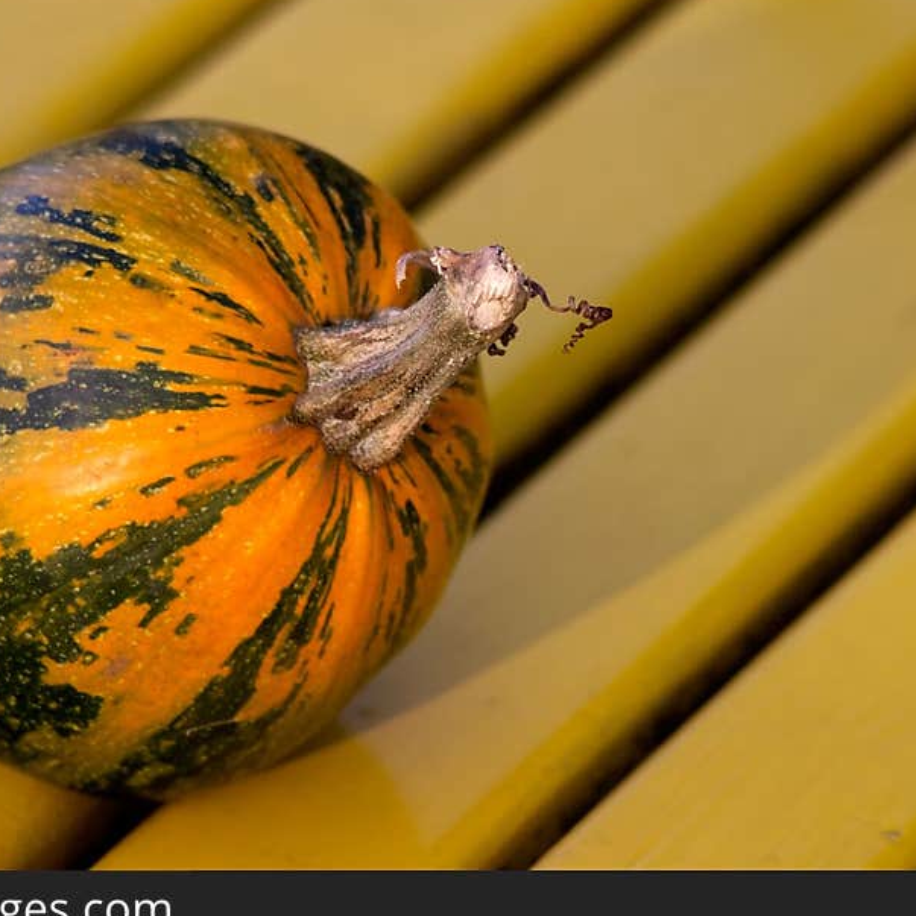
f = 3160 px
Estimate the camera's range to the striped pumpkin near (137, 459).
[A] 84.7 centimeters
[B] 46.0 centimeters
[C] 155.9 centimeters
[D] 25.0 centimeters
B
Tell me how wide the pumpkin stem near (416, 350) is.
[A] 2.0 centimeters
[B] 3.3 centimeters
A
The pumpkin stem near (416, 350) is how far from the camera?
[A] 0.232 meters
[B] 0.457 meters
B
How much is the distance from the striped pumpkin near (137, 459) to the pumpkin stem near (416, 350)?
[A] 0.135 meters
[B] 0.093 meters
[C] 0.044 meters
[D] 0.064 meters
C
